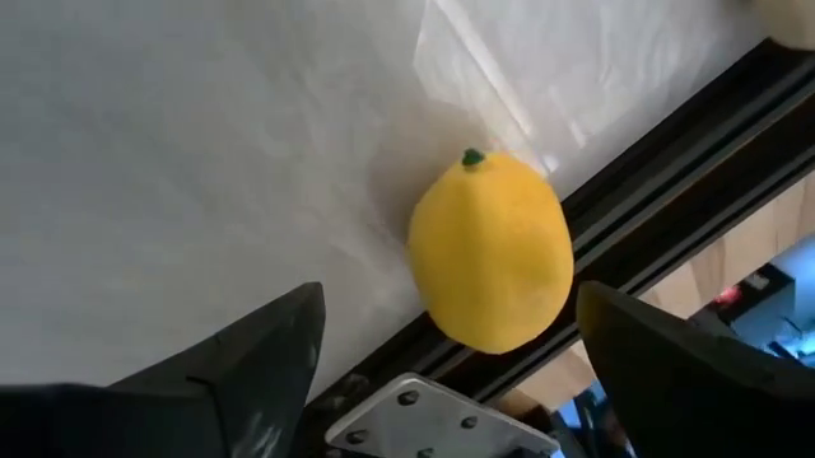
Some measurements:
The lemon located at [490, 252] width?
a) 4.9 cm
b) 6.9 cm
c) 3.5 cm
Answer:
a)
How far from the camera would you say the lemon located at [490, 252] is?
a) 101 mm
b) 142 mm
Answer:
a)
